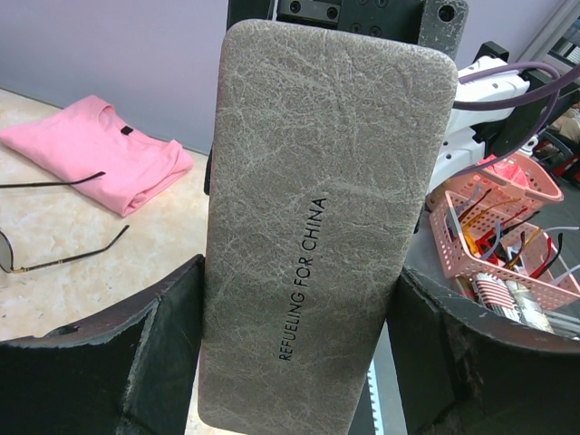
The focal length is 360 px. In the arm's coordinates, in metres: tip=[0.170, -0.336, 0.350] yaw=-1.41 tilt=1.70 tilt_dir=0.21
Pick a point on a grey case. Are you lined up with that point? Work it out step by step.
Grey case: pixel (331, 118)
Where the gripper would land if lowered vertically: (296, 263)
Error right in the picture ≈ -0.012 m (measured in the arm's xy plane; from this camera angle, the point appears right of the landing spot)
Error up in the picture ≈ -0.008 m (measured in the arm's xy plane; from this camera angle, the point appears above the landing spot)
Picture right, in the arm's axes = (cos(yaw), sin(yaw)) = (cos(-1.41), sin(-1.41)) = (0.160, -0.987)
Picture up, in the arm's axes = (-sin(yaw), cos(yaw)) = (0.987, 0.160)
Move = error right · picture right + error up · picture up = -0.012 · (0.160, -0.987) + (-0.008) · (0.987, 0.160) = (-0.010, 0.011) m
Goal = tip + move = (0.170, -0.336) + (-0.010, 0.011) = (0.160, -0.325) m
Length of the move = √((-0.010)² + 0.011²) = 0.015 m
Lined up (within 0.02 m)? 0.015 < 0.02, so yes
